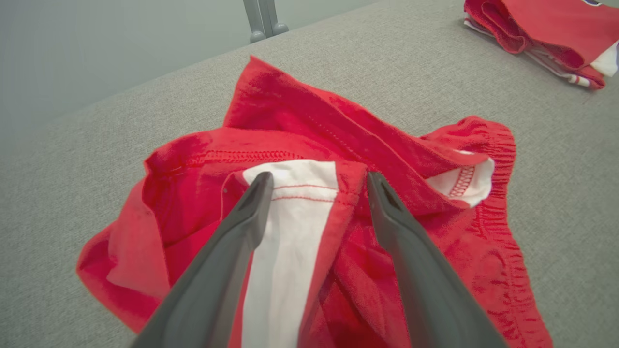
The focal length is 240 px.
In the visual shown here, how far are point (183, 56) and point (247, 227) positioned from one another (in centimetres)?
61.3

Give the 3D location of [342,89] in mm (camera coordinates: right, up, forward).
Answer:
(34, 80, 243)

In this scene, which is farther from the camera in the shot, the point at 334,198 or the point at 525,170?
the point at 525,170

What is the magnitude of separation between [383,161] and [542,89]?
25.1 centimetres

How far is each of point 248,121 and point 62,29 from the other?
0.560 meters

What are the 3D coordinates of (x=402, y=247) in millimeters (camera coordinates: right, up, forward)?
(27, -24, 70)

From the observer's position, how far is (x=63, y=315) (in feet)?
0.472

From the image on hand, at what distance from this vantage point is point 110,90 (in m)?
0.516

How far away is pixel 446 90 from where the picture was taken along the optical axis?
0.235 m

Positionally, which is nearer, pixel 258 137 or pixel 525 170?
pixel 258 137

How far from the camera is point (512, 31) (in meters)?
0.259

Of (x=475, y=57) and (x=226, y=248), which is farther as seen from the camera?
(x=475, y=57)

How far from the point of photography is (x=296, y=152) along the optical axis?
112 mm

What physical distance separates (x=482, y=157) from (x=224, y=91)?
0.795 feet

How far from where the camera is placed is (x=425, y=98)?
0.752 ft

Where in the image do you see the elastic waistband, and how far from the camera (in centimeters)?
(498, 208), 14.0 centimeters

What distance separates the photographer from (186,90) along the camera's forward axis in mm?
269

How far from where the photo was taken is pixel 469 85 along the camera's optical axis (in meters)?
0.237
